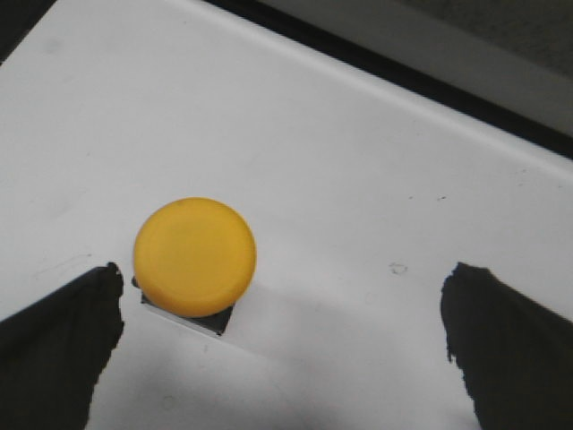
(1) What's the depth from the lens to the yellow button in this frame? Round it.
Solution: Looks like 14 centimeters.
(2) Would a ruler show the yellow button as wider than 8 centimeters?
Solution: no
